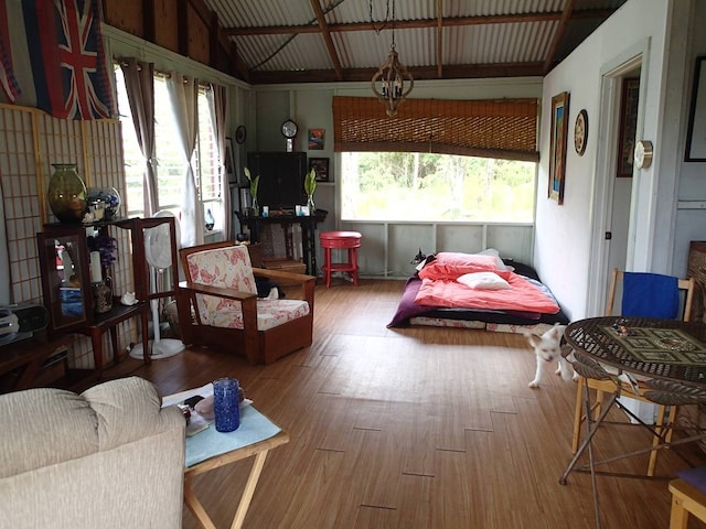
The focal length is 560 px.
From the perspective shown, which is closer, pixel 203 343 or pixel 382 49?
pixel 203 343

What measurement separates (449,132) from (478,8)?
154 centimetres

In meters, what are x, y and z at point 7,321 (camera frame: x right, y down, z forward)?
(-1.80, 0.30, 2.89)

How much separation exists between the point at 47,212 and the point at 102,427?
276cm

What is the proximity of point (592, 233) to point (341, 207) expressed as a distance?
3.68m

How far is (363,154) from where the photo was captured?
7.19 metres

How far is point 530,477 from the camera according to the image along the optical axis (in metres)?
2.64

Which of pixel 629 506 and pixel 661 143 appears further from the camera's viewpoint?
pixel 661 143

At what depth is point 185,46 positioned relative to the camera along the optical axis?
5.42 metres

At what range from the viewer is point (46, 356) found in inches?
119

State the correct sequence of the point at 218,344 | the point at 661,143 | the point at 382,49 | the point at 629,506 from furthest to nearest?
the point at 382,49 > the point at 218,344 > the point at 661,143 > the point at 629,506

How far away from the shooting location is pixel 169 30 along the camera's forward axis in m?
5.20

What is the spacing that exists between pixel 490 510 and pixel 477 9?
16.4 feet

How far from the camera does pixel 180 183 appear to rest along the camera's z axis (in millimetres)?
5348

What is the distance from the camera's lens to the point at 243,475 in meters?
2.67

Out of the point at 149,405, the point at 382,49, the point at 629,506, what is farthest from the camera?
the point at 382,49

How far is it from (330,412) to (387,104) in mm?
2458

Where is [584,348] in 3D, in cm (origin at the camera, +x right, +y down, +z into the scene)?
(91, 33, 219)

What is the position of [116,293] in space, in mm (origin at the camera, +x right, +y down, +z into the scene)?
(-1851, 229, 4352)

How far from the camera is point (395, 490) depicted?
8.37ft

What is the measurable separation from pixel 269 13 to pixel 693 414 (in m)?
5.40

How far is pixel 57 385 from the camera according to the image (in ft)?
11.2

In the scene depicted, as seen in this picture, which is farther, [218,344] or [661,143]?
[218,344]
